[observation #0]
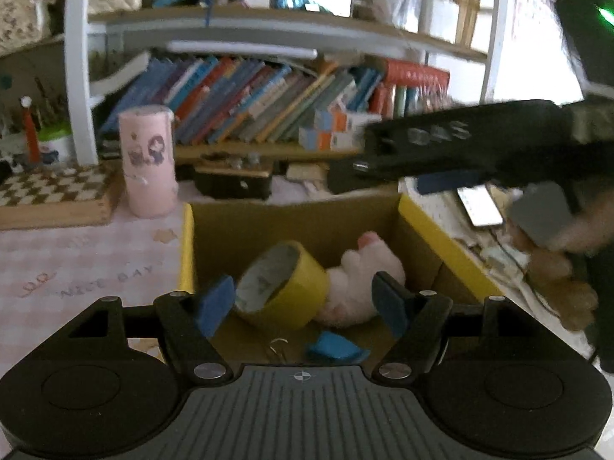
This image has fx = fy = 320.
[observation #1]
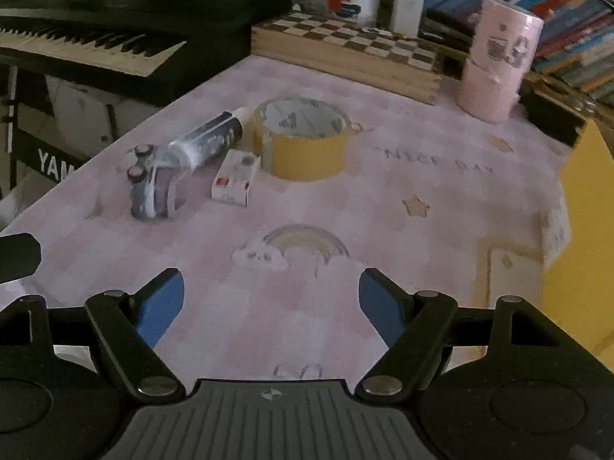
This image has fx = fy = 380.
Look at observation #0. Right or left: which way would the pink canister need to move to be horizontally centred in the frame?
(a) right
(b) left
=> (a) right
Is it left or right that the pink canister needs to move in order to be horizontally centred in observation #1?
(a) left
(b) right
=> (a) left
